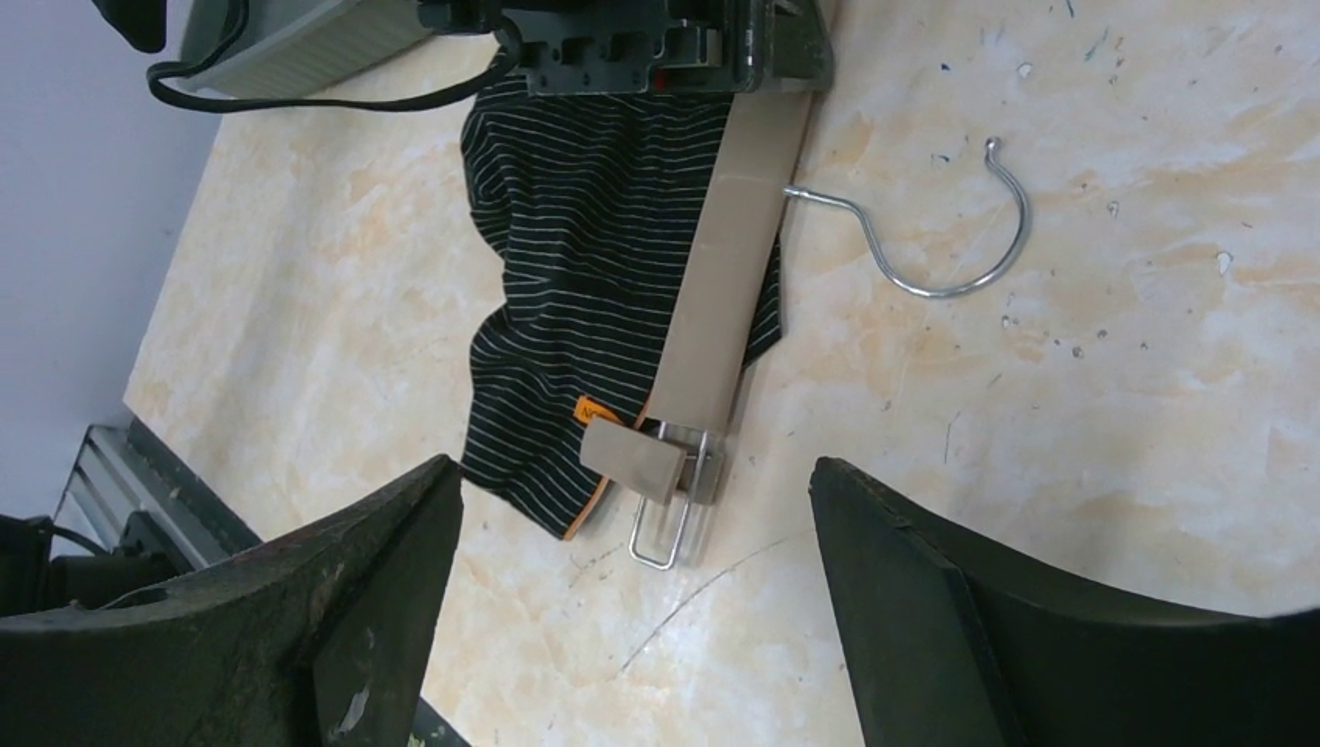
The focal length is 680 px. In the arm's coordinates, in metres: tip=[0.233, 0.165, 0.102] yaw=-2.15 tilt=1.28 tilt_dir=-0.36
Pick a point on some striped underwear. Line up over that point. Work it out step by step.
Striped underwear: pixel (589, 167)
Going straight down, the gripper lands at: (811, 517)
Offset right in the picture ≈ -0.076 m
Offset up in the picture ≈ 0.150 m
Picture right, in the arm's axes = (cos(yaw), sin(yaw)) = (cos(-2.15), sin(-2.15)) = (-0.547, -0.837)
Picture up, in the arm's axes = (-sin(yaw), cos(yaw)) = (0.837, -0.547)
Move = offset right · picture right + offset up · picture up = -0.076 · (-0.547, -0.837) + 0.150 · (0.837, -0.547) = (0.167, -0.018) m
Target = tip + move = (0.233, 0.165) + (0.167, -0.018) = (0.400, 0.147) m
Distance to move = √(0.167² + (-0.018)²) = 0.168 m
Lined up before the move (within 0.02 m)? 0.168 ≥ 0.02, so no
